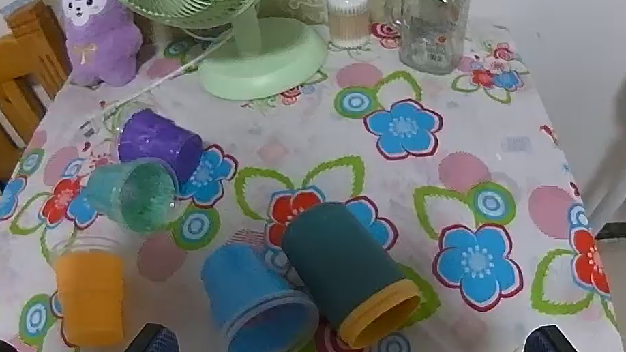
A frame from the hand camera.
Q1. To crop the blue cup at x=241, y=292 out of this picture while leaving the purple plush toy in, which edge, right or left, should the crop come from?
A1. right

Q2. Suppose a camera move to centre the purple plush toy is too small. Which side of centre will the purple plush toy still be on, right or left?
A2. left

